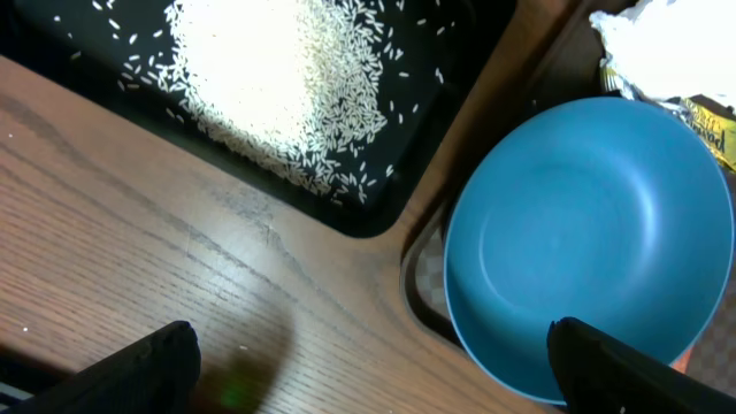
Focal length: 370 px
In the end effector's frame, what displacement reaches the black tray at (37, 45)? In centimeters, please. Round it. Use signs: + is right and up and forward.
(-20, 6, 17)
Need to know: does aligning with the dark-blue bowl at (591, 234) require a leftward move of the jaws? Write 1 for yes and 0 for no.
0
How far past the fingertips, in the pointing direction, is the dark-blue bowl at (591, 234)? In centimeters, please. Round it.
18
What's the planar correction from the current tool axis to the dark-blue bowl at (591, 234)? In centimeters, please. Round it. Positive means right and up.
(17, -7)
